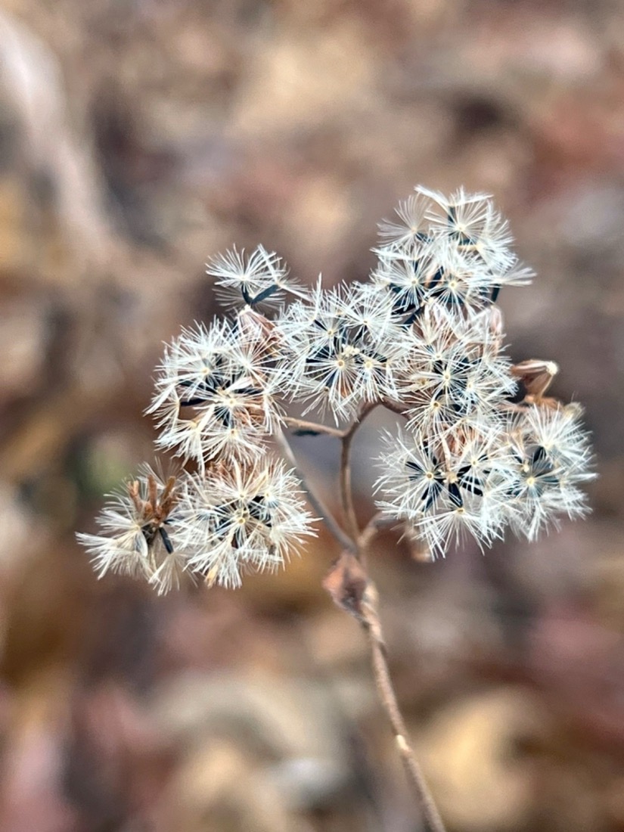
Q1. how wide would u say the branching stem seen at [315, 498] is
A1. 0.1 centimetres.

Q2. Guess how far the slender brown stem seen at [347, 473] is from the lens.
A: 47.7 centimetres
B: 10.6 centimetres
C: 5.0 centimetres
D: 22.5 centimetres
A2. B

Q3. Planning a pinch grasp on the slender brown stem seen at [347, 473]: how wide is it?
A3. 0.1 centimetres.

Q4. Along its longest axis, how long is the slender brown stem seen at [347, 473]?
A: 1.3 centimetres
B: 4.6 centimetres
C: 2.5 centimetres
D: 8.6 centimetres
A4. A

